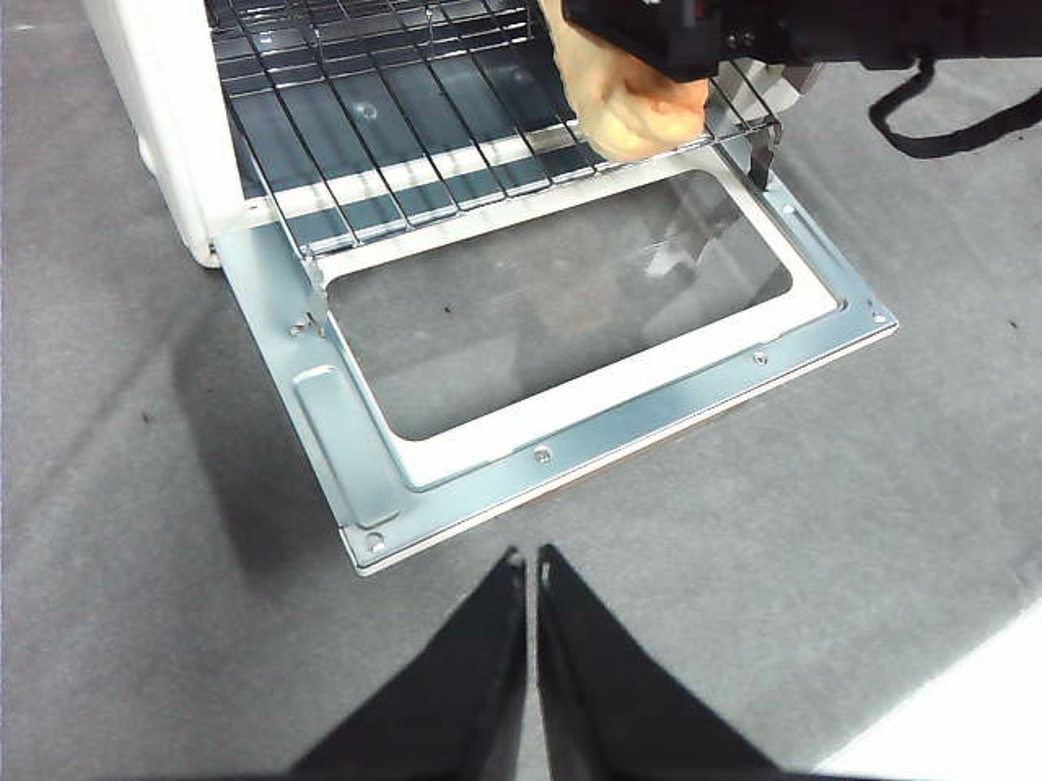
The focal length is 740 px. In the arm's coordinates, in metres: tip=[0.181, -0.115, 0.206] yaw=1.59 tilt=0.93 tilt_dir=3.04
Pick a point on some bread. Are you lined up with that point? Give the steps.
Bread: at (627, 106)
Where the gripper would land, going straight down: (455, 714)
Error right in the picture ≈ 0.044 m
Error up in the picture ≈ 0.190 m
Picture right, in the arm's axes = (cos(yaw), sin(yaw)) = (cos(1.59), sin(1.59)) = (-0.019, 1.000)
Picture up, in the arm's axes = (-sin(yaw), cos(yaw)) = (-1.000, -0.019)
Move = error right × picture right + error up × picture up = 0.044 × (-0.019, 1.000) + 0.190 × (-1.000, -0.019) = (-0.191, 0.040) m
Target = tip + move = (0.181, -0.115) + (-0.191, 0.040) = (-0.010, -0.075) m
Distance to move = √((-0.191)² + 0.040²) = 0.195 m
Lined up (within 0.02 m)? 0.195 ≥ 0.02, so no
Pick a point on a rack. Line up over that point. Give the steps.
Rack: at (393, 114)
Where the gripper would land, going straight down: (455, 714)
Error right in the picture ≈ -0.051 m
Error up in the picture ≈ 0.291 m
Picture right, in the arm's axes = (cos(yaw), sin(yaw)) = (cos(1.59), sin(1.59)) = (-0.019, 1.000)
Picture up, in the arm's axes = (-sin(yaw), cos(yaw)) = (-1.000, -0.019)
Move = error right × picture right + error up × picture up = -0.051 × (-0.019, 1.000) + 0.291 × (-1.000, -0.019) = (-0.290, -0.057) m
Target = tip + move = (0.181, -0.115) + (-0.290, -0.057) = (-0.109, -0.172) m
Distance to move = √((-0.290)² + (-0.057)²) = 0.296 m
Lined up already (within 0.02 m)? 0.296 ≥ 0.02, so no
